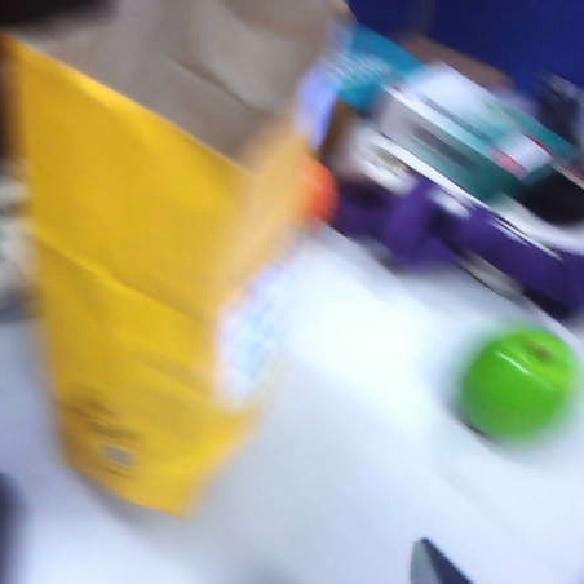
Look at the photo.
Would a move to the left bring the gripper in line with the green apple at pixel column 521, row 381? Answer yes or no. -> No.
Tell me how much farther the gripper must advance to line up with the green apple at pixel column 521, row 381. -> The green apple at pixel column 521, row 381: 24.1 centimeters.
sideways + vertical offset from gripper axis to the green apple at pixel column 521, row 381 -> You'd move 18.2 centimeters right and 14.0 centimeters down.
